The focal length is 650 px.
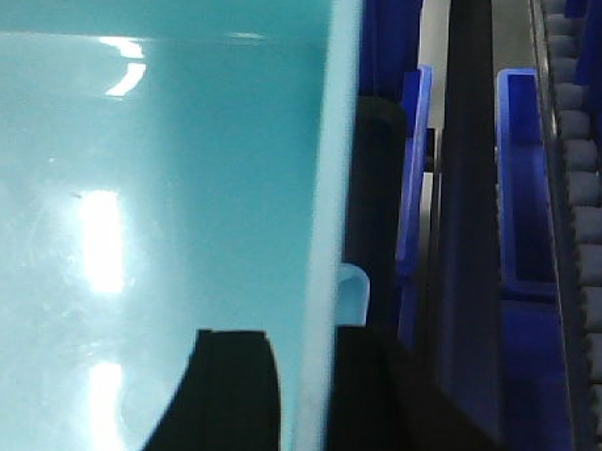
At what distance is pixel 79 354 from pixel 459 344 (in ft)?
0.887

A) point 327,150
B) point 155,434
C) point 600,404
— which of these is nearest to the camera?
point 155,434

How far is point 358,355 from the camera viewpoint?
10.3 cm

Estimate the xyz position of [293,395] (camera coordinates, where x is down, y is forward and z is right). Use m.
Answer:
(0.045, 0.175, -0.002)

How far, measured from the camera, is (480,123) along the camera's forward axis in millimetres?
498

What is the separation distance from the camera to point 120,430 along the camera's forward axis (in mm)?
191

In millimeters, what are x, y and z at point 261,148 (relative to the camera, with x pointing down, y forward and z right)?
(-25, 213, -13)

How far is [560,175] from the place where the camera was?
536mm

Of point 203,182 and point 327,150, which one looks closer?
point 327,150

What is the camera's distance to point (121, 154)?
0.667 ft

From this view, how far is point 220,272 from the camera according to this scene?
0.199 metres

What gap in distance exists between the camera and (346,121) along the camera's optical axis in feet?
0.373

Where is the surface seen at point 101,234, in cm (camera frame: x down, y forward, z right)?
(0.3, 20.2, -6.2)

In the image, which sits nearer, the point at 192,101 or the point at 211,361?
the point at 211,361

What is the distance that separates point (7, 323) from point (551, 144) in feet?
1.588

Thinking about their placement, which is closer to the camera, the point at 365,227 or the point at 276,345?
the point at 276,345

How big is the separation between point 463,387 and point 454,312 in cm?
4.8

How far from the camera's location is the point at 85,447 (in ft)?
0.625

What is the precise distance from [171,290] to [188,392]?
109 millimetres

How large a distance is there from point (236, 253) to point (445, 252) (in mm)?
270

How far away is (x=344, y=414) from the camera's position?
9.1cm

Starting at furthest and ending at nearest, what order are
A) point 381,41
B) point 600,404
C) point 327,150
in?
point 381,41
point 600,404
point 327,150

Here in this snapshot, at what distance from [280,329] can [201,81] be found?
85 millimetres
